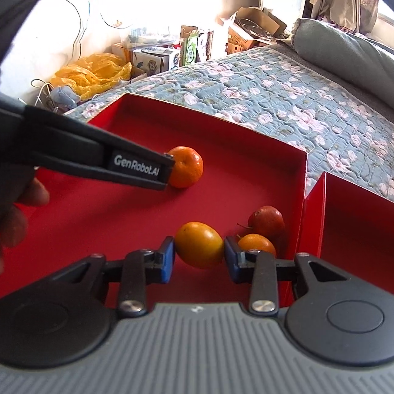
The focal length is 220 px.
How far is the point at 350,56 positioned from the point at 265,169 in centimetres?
53.9

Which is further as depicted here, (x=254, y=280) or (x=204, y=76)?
(x=204, y=76)

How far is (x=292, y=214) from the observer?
20.1 centimetres

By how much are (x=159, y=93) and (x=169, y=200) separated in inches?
8.23

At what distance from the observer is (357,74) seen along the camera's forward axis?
442 mm

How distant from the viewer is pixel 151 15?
3.227 ft

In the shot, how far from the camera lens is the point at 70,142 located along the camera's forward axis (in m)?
0.069

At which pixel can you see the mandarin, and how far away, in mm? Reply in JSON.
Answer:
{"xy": [187, 165], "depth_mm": 202}

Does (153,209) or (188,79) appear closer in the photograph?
(153,209)

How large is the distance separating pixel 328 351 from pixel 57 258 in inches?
7.87

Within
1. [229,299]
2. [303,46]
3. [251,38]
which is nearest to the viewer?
[229,299]

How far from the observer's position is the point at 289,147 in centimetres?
22.9

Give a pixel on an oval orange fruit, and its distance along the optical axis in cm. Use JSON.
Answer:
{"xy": [199, 247], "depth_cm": 12.7}

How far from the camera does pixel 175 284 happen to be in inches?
6.51

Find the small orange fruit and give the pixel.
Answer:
[255,244]

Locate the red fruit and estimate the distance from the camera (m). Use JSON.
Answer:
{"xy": [265, 220], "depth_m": 0.182}

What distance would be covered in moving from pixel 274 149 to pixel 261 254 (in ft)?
0.562

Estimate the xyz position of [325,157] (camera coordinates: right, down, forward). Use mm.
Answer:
(178, -53, 273)

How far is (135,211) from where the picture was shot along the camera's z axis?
200 millimetres

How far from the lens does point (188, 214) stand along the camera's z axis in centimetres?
20.3

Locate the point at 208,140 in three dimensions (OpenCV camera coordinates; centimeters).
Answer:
(1.3, -6.7, 26.0)
